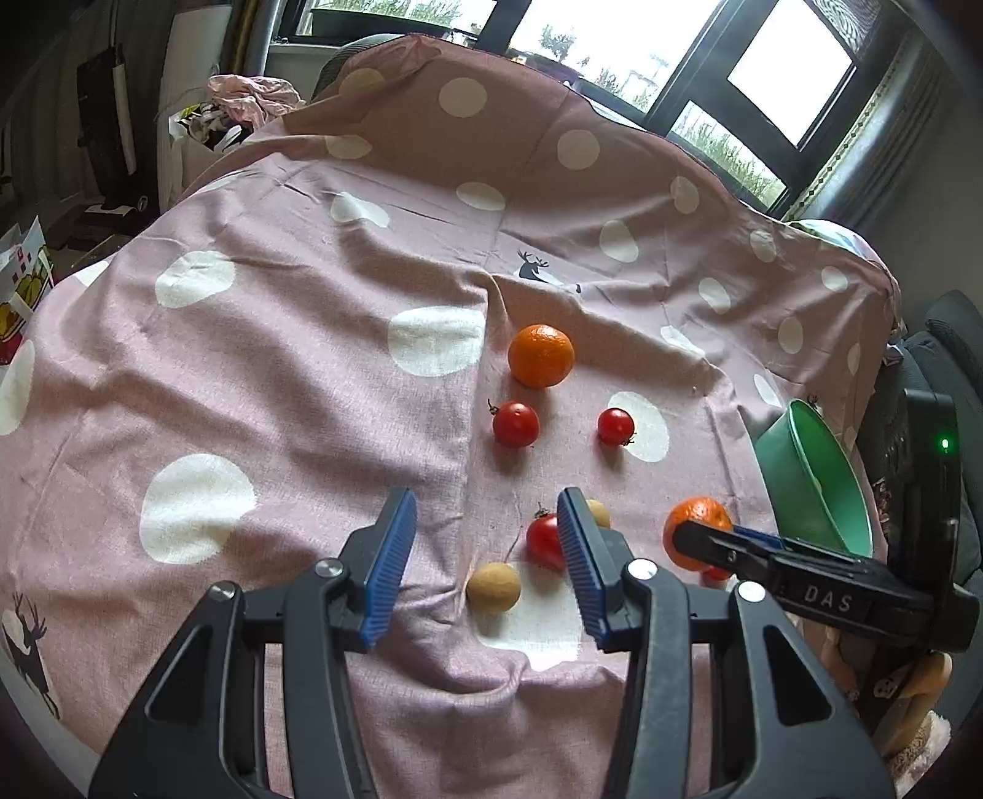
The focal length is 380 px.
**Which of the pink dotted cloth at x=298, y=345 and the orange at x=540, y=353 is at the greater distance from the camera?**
The orange.

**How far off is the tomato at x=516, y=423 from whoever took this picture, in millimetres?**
228 millimetres.

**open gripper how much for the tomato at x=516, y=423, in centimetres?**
2.8 centimetres.

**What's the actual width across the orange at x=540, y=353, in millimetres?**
46 millimetres.

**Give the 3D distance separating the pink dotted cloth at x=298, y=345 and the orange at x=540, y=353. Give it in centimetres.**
15.8 centimetres.

